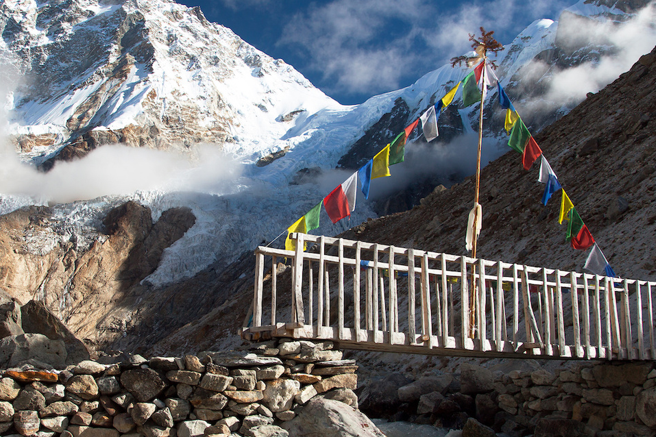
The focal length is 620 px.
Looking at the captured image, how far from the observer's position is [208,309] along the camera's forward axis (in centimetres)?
5267

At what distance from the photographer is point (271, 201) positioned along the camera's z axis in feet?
242

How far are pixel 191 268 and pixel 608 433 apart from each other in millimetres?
55491

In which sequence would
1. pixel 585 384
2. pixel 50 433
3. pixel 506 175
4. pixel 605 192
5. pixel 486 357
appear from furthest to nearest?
pixel 506 175, pixel 605 192, pixel 585 384, pixel 486 357, pixel 50 433

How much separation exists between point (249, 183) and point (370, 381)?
61451 mm

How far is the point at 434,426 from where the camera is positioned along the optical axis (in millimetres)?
14889

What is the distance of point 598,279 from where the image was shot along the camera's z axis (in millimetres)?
13036

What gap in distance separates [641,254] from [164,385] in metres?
17.4

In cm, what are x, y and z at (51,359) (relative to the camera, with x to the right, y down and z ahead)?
(-561, 288, 1206)

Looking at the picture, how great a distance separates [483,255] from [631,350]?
14800 mm

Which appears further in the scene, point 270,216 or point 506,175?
point 270,216

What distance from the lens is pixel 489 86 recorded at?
1401cm

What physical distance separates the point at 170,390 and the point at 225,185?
71260 mm

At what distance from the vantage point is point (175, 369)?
7417 mm

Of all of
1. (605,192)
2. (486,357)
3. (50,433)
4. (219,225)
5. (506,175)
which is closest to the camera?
(50,433)

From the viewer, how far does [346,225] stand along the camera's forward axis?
67.8 meters

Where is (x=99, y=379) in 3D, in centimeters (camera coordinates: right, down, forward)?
(-277, 195, 723)

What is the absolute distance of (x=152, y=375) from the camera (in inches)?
287

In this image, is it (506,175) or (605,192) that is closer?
(605,192)

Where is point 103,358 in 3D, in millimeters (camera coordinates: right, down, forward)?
(-5195, 3243, 13838)

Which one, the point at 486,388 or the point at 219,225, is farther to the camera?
the point at 219,225

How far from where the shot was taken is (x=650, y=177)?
2478 centimetres

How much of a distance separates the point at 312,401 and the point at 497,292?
4.71m
